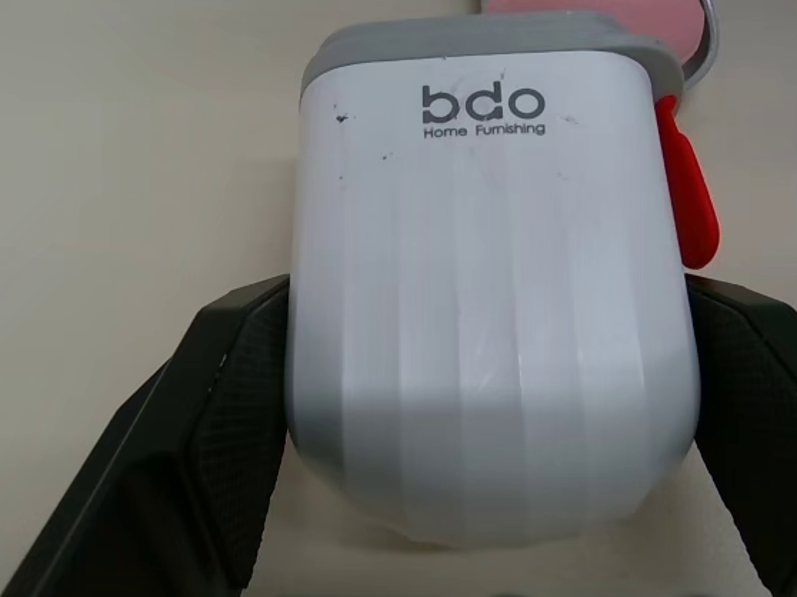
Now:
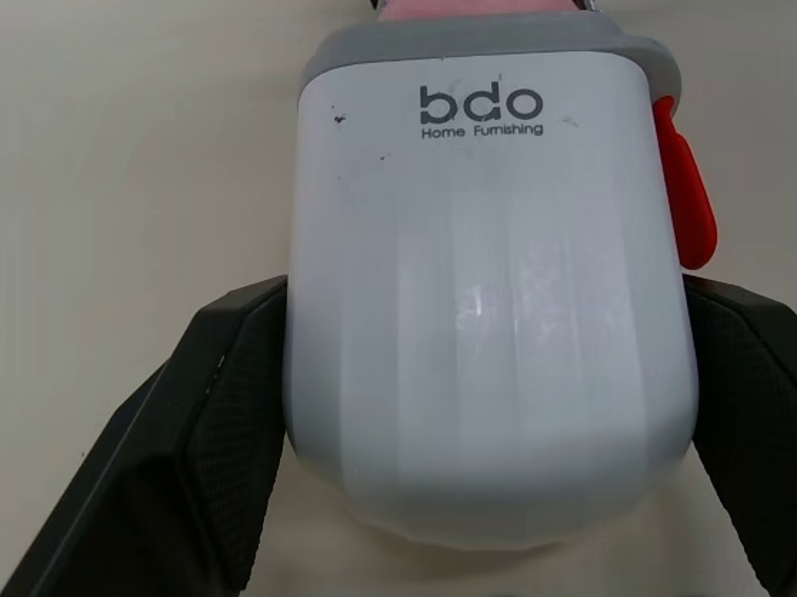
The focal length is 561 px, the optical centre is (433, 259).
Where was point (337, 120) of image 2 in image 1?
moved
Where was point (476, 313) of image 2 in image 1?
moved
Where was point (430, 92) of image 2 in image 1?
moved
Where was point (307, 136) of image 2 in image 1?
moved
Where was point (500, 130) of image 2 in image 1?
moved
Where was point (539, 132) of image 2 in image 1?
moved
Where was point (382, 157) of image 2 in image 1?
moved
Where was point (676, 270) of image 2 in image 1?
on the gripper
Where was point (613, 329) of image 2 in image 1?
moved
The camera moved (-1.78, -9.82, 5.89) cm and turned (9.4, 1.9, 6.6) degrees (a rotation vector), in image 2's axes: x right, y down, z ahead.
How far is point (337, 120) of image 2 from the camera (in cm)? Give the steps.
In image 1: it moved, so can't triangulate
Depth by eye ≈ 8.7 cm
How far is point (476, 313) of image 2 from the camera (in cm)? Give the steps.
In image 1: it moved, so can't triangulate
Depth by eye ≈ 7.2 cm
